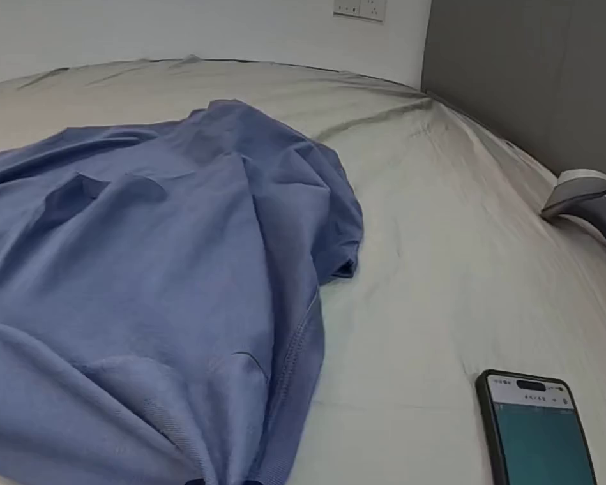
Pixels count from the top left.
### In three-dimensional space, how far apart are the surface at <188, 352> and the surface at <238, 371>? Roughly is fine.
1 inch

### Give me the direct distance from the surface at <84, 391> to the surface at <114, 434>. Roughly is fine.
1 inch

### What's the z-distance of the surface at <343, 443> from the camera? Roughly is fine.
6 inches

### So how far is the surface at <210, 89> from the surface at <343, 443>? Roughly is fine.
28 inches

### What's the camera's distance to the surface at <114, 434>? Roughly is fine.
4 inches

